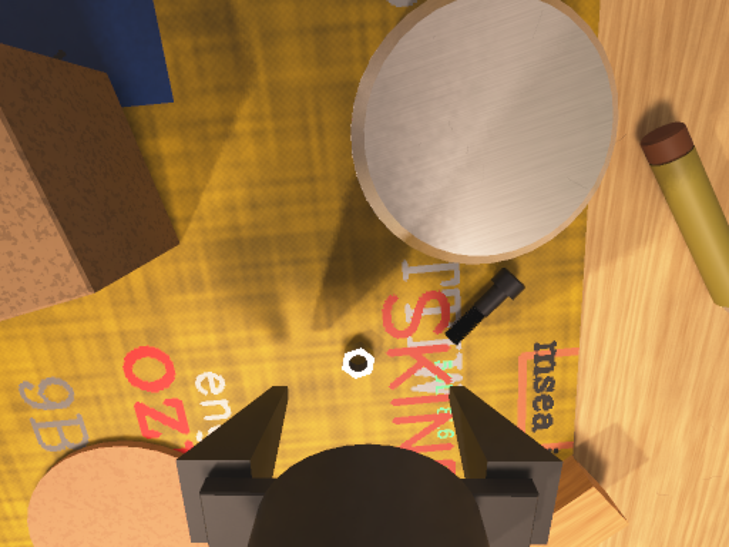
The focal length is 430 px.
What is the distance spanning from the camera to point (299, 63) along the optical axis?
15.8cm

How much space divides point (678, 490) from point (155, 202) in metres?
0.285

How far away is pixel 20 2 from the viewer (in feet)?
0.492

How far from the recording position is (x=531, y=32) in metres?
0.125

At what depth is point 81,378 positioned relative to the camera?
193 millimetres

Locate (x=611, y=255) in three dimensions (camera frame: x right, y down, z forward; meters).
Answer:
(0.106, -0.008, 0.184)

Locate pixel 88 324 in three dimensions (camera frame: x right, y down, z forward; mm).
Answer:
(-119, 22, 185)

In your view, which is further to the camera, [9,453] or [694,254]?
[9,453]

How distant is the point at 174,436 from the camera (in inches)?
7.99

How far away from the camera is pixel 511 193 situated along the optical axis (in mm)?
138

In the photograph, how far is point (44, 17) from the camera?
152 mm

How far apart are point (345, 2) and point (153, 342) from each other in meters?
0.157

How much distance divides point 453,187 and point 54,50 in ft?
0.494

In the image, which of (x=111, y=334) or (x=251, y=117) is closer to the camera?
(x=251, y=117)

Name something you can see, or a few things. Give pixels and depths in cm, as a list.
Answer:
- bolt (486, 304): 17.6 cm
- box (69, 185): 12.0 cm
- nut (362, 368): 19.0 cm
- marker (692, 204): 16.4 cm
- coaster (111, 499): 20.8 cm
- can (484, 126): 13.2 cm

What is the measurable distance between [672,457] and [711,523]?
0.170 feet

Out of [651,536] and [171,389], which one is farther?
[651,536]

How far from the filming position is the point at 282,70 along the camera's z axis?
0.519 ft
